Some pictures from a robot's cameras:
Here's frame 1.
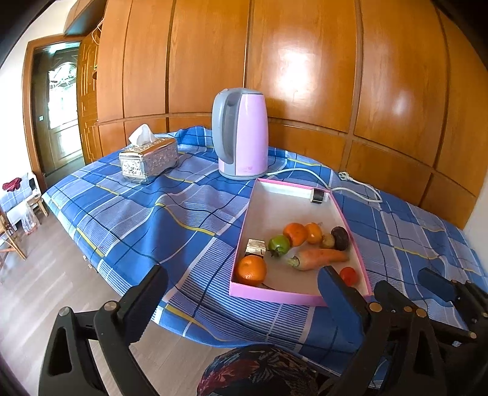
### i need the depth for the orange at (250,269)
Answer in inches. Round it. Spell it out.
Nine inches

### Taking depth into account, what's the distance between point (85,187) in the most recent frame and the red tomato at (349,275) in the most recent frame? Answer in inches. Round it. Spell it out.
Twenty-nine inches

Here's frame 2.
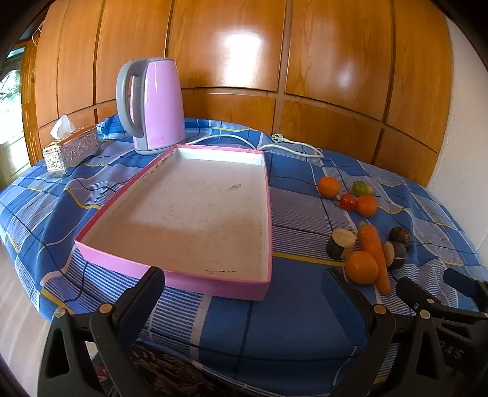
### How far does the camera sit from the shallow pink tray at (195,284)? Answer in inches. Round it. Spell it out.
Five inches

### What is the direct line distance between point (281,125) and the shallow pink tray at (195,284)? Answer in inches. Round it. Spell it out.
Twenty-two inches

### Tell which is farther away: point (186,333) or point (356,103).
Point (356,103)

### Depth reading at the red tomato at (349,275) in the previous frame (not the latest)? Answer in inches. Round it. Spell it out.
Nine inches

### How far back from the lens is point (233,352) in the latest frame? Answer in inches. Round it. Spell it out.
Four inches

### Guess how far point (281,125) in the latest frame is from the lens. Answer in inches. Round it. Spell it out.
Twenty-two inches

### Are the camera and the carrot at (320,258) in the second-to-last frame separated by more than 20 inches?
No

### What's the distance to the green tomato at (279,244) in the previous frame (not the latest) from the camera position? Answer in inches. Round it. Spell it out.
Ten inches

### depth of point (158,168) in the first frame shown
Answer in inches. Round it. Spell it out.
Twenty inches

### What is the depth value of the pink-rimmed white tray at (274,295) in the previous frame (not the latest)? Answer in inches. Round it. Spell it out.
Eight inches

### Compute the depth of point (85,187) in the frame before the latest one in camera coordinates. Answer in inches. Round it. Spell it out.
Eighteen inches

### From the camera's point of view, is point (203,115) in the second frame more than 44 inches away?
No

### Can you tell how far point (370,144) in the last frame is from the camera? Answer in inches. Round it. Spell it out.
Twenty-one inches

